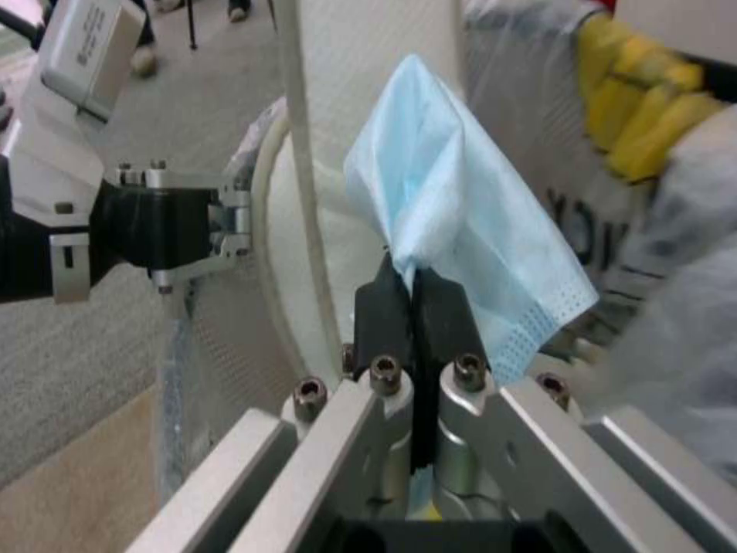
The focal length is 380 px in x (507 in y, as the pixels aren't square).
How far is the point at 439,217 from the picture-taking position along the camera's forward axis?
12.4cm

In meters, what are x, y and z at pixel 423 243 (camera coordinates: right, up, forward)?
(0.018, 0.008, 0.123)

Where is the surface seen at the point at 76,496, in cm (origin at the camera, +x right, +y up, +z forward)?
(-42.1, -23.8, 53.4)

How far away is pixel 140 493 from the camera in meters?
0.520

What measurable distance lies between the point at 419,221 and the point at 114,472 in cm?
61.4

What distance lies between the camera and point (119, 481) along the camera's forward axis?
0.533 m

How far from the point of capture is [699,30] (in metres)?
0.734

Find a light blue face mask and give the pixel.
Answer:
(460, 207)

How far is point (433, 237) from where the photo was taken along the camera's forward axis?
0.124 metres

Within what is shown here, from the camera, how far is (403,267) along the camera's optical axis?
126 mm

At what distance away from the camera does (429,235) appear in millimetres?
123

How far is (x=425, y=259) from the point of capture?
12.5 cm
